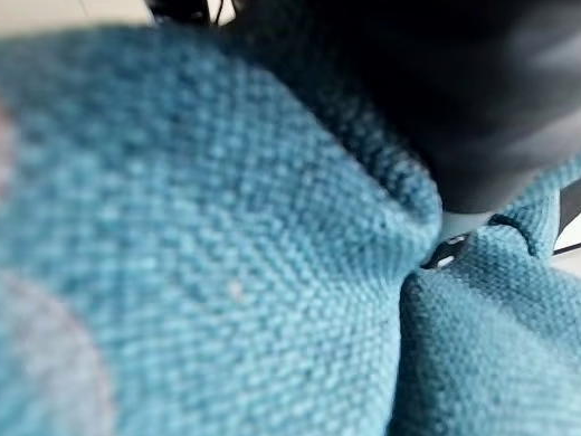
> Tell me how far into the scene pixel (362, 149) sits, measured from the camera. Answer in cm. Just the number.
6.4
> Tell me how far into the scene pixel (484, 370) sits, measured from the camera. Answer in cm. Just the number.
7.3
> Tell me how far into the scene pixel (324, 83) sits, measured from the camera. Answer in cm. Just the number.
6.1
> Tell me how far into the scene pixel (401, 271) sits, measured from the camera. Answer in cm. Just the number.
7.2
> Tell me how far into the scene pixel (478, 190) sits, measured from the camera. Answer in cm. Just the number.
7.0
